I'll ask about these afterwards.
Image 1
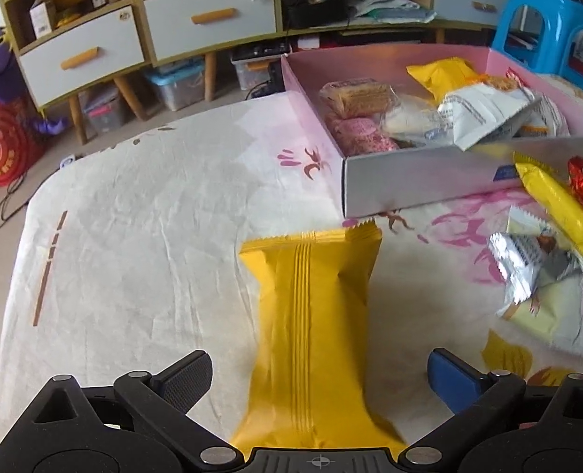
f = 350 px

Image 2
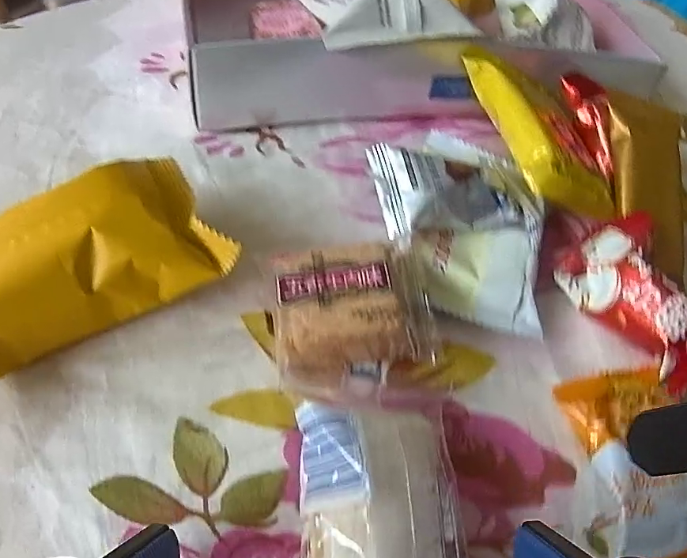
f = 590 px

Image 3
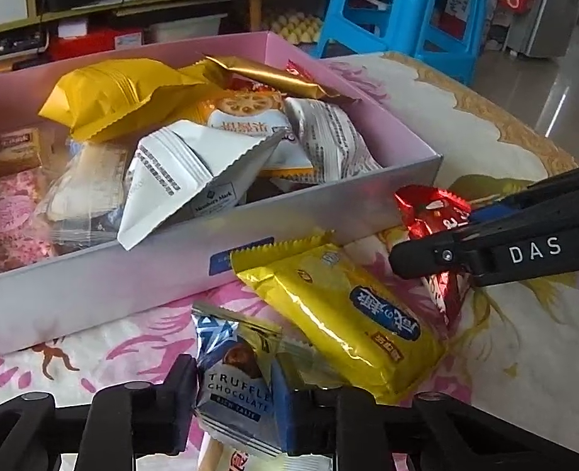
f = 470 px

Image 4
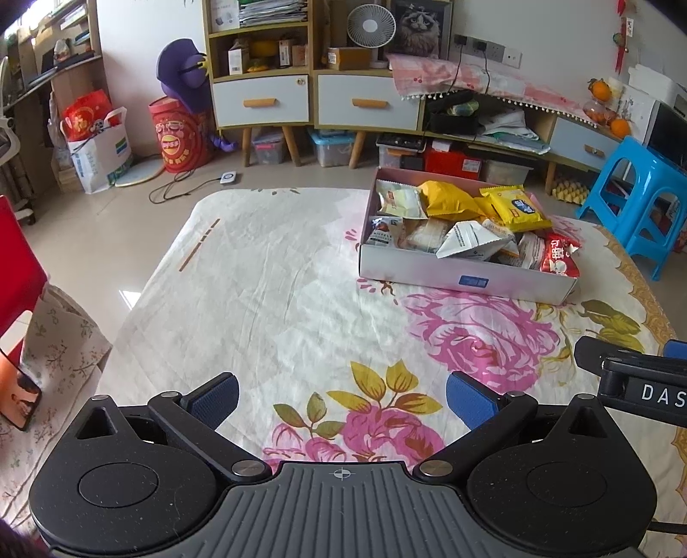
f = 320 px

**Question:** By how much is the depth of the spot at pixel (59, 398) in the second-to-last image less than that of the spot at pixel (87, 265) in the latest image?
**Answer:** 70.9cm

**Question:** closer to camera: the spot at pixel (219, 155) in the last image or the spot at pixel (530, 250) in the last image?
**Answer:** The spot at pixel (530, 250) in the last image

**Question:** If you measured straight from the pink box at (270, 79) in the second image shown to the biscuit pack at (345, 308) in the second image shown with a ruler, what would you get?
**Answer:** 12.4cm

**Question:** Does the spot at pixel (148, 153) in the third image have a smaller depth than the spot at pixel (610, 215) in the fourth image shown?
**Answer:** Yes

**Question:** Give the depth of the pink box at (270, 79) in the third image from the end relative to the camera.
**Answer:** 25.1cm

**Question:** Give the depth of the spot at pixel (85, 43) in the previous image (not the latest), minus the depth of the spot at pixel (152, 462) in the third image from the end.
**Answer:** 78.4cm

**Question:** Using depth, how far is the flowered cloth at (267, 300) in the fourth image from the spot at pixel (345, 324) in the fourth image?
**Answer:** 8.8cm

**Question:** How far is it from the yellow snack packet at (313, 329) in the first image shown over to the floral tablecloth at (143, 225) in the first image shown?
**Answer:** 16.1cm

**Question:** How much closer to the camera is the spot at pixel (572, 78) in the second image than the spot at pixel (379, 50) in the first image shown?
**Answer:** 5.5cm

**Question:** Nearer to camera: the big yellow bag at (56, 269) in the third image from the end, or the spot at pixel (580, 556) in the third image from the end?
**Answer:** The spot at pixel (580, 556) in the third image from the end

